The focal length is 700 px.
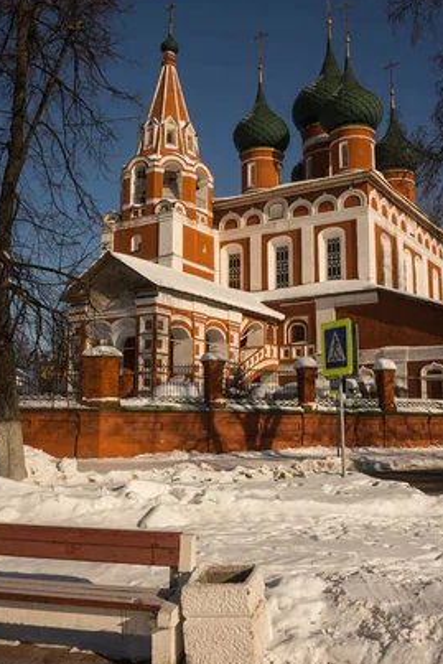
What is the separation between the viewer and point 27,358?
1039 centimetres

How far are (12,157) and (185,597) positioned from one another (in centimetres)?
816

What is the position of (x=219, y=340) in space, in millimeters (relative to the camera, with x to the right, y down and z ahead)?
(-63, 326, 28178)

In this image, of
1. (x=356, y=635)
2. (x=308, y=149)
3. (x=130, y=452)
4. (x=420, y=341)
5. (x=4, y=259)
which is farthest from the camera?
(x=308, y=149)

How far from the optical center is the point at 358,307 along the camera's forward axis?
31521 mm

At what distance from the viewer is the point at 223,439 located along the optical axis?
18368 millimetres

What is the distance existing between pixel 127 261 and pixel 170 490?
17.4 metres

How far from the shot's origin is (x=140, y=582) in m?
5.34

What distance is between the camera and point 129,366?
2596 cm

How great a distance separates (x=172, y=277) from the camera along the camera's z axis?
27.3 meters

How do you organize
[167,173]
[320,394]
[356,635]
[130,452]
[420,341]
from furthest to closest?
[167,173], [420,341], [320,394], [130,452], [356,635]

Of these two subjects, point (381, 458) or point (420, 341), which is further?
point (420, 341)

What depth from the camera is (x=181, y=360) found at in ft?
86.4

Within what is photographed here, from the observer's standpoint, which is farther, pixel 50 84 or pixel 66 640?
pixel 50 84

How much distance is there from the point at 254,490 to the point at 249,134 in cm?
3505

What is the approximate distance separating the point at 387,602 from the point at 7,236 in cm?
753

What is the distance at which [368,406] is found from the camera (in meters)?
21.1

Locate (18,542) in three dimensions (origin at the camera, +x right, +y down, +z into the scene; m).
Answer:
(-1.25, 1.30, 4.34)

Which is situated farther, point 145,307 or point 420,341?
point 420,341

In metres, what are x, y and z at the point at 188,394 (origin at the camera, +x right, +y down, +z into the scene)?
(-0.92, 1.76, 19.75)

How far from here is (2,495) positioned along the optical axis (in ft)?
27.9

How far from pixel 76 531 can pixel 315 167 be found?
39046mm

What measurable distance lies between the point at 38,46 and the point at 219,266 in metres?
27.5
